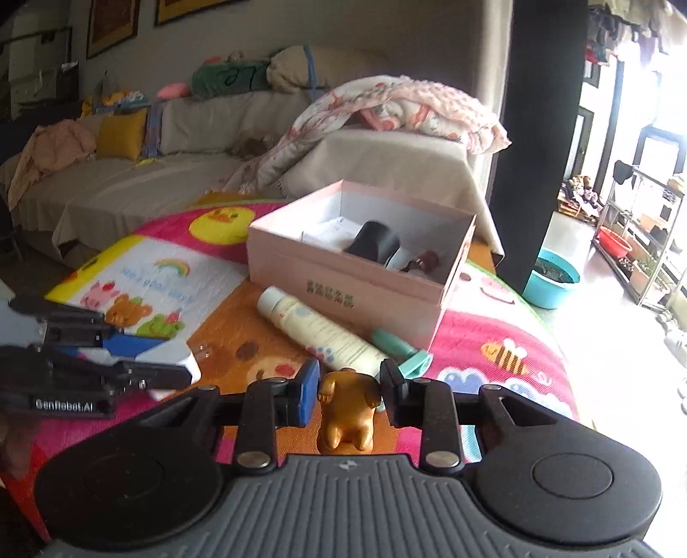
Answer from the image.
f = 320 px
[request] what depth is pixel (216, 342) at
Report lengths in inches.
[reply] That's 10.4 inches.
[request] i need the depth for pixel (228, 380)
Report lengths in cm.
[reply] Its depth is about 23.4 centimeters.
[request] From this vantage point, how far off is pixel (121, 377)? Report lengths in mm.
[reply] About 140 millimeters.
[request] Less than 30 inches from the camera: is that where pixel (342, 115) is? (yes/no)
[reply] Yes
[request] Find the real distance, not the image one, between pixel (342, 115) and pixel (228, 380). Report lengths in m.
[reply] Close to 0.481 meters.
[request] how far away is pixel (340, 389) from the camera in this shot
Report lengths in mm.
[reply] It's roughly 120 millimeters from the lens.
